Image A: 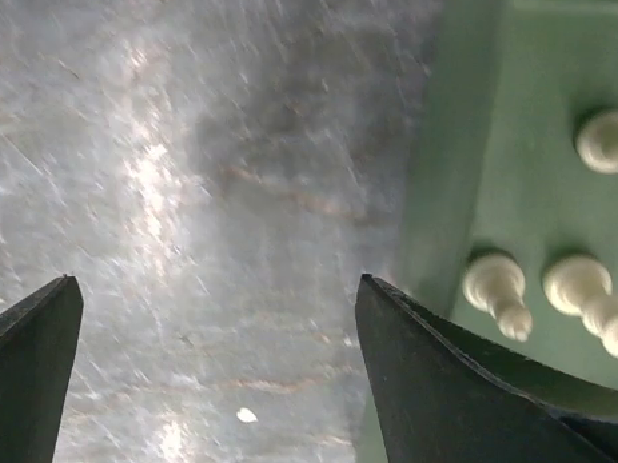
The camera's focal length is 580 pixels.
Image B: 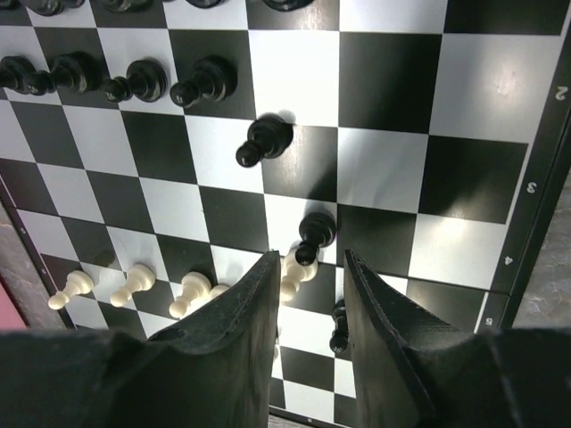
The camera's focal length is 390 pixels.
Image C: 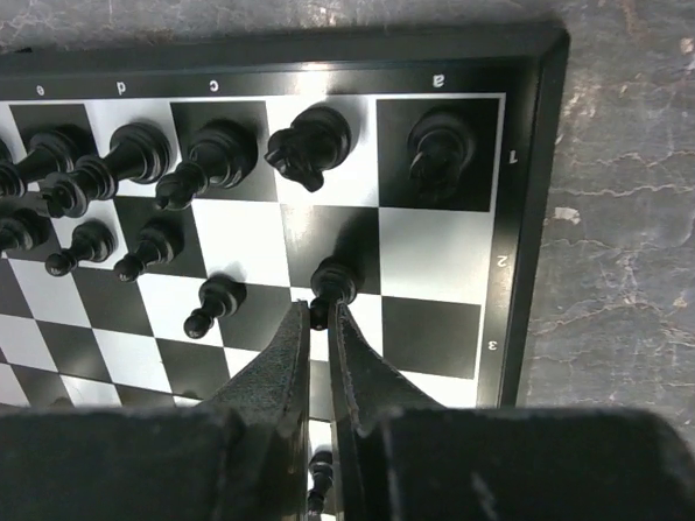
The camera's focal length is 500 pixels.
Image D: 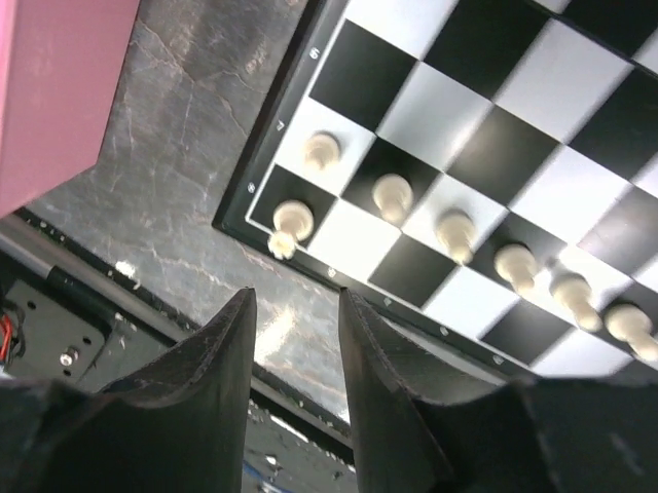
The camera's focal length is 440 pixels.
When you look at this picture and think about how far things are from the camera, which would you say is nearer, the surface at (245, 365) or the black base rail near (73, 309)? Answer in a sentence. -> Between the surface at (245, 365) and the black base rail near (73, 309), the one closer to the camera is the surface at (245, 365).
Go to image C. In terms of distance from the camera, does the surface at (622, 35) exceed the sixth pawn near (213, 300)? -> No.
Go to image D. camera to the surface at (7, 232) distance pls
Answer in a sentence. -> The depth of the surface at (7, 232) is 25.2cm.
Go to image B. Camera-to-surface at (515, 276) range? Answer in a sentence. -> The distance from the camera to the surface at (515, 276) comes out to 14.3cm.
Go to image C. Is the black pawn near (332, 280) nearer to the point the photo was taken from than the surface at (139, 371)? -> Yes.
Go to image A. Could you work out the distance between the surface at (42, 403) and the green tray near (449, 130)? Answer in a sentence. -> The green tray near (449, 130) lies at a distance from the surface at (42, 403) of about 14.6cm.
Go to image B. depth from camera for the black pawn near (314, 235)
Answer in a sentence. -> The distance between the lens and the black pawn near (314, 235) is 15.8cm.
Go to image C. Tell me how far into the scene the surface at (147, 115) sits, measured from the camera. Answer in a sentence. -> The surface at (147, 115) sits 15.2cm from the camera.
